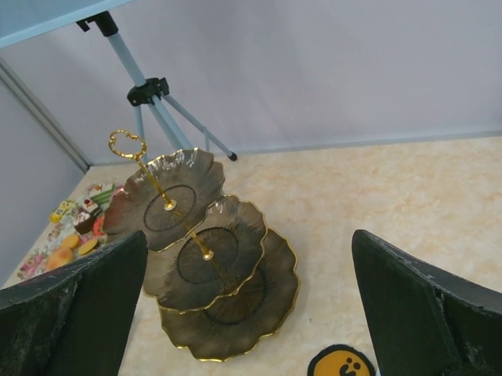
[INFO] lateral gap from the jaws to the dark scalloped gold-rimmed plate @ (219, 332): left 2.2 inches
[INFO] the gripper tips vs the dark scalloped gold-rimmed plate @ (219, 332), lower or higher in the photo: higher
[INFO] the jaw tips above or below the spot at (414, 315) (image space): above
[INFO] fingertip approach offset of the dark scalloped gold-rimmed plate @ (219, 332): 3.8 inches
